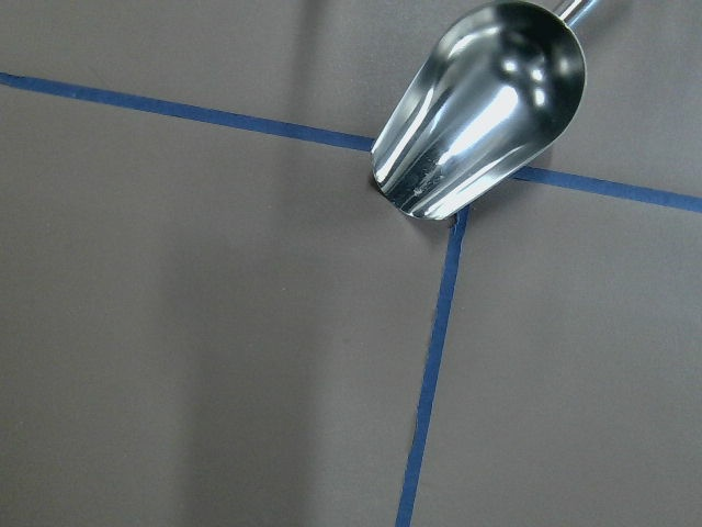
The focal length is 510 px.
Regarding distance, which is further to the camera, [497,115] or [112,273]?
[112,273]

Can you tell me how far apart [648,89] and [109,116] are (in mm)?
385

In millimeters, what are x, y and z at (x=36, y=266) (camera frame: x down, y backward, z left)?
(3, -365, 228)

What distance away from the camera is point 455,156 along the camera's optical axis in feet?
1.114

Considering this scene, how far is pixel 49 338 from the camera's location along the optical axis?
0.365 meters

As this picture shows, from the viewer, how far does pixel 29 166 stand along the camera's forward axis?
366 mm

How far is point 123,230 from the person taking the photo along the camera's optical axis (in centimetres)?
36.4

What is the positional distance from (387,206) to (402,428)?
157 mm

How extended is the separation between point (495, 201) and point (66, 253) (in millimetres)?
309

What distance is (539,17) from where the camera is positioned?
317 millimetres

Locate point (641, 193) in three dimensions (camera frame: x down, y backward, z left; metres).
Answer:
(-0.048, -0.356, -0.203)

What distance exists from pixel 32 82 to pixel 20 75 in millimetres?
11

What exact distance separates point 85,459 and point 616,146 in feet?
1.441

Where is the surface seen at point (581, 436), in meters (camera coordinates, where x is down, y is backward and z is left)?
(0.123, -0.356, -0.161)

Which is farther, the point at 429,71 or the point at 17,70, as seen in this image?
the point at 17,70

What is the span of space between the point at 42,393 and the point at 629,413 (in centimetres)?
41.8

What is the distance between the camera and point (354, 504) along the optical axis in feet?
1.178

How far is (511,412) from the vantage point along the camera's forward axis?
35.7 centimetres

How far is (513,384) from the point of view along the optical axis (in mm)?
357

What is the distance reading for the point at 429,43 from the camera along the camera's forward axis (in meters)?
0.361
